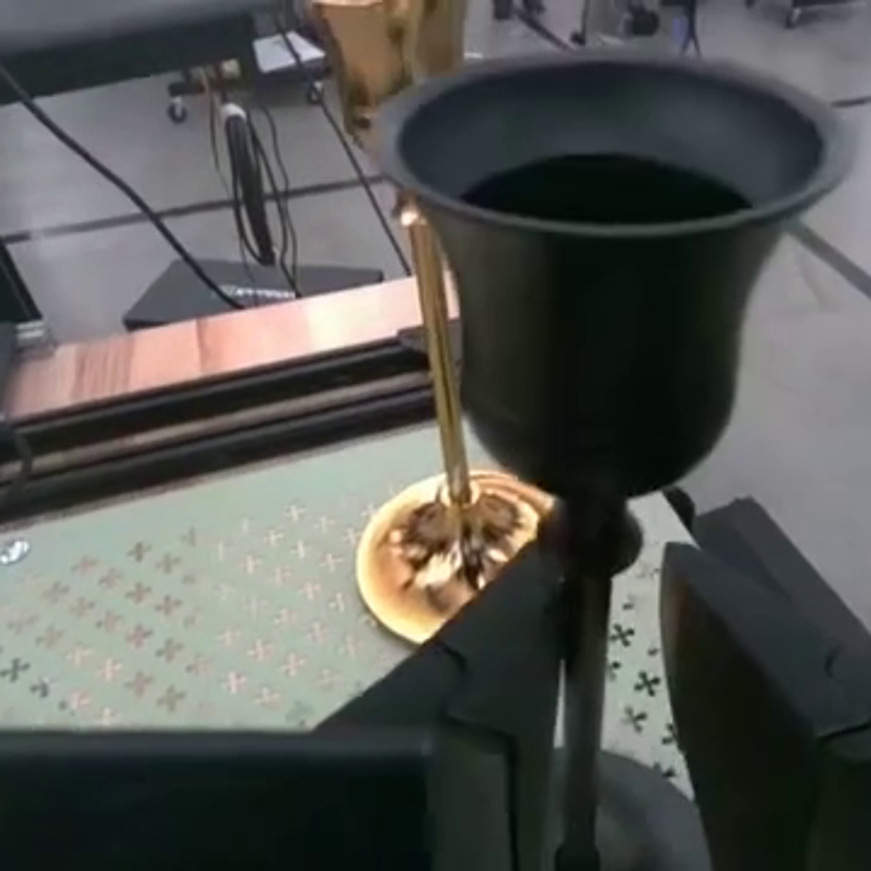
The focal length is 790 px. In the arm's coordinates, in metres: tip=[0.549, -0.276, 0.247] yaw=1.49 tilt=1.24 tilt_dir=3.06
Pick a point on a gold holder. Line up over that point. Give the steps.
Gold holder: at (448, 531)
Spot straight below the gripper: (594, 863)
Gap right in the picture ≈ -0.037 m
Gap up in the picture ≈ 0.083 m
Picture right, in the arm's axes = (cos(yaw), sin(yaw)) = (cos(1.49), sin(1.49)) = (0.081, 0.997)
Picture up, in the arm's axes = (-sin(yaw), cos(yaw)) = (-0.997, 0.081)
Move = gap right × picture right + gap up × picture up = -0.037 × (0.081, 0.997) + 0.083 × (-0.997, 0.081) = (-0.086, -0.030) m
New position = tip + move = (0.549, -0.276) + (-0.086, -0.030) = (0.463, -0.306) m
Length of the move = √((-0.086)² + (-0.030)²) = 0.091 m
Lined up already (within 0.02 m)? 0.091 ≥ 0.02, so no
